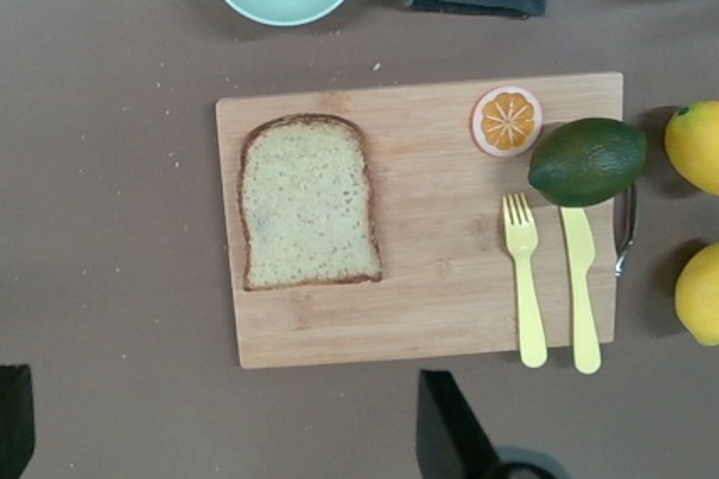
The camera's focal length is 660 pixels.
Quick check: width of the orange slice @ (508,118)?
2.2 inches
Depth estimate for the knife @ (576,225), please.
21.3 inches
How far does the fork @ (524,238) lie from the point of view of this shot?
21.1 inches
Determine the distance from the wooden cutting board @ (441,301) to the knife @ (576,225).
5.1 inches
